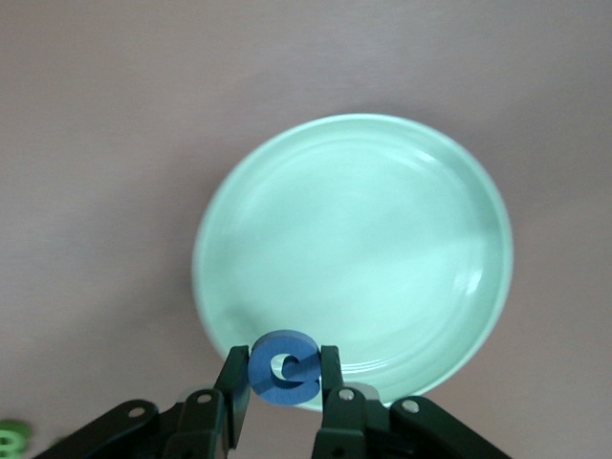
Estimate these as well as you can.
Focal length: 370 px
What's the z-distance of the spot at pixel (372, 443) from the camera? 10.5cm
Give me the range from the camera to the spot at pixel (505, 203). 25.2cm
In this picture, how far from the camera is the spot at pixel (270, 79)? 22.5cm
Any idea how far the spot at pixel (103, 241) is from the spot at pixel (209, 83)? 12.5cm
